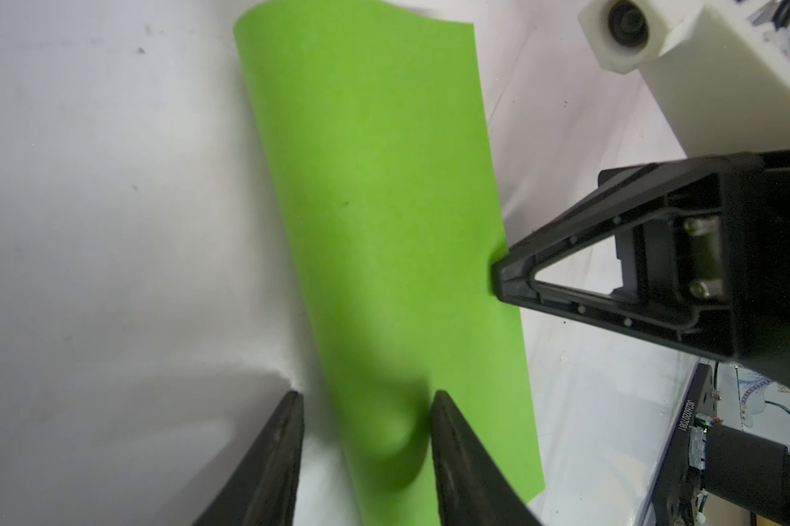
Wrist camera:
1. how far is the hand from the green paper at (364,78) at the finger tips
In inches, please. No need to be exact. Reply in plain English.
Something like 4 in.
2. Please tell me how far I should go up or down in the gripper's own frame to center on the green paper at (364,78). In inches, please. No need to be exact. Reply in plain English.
It's 3 in up.
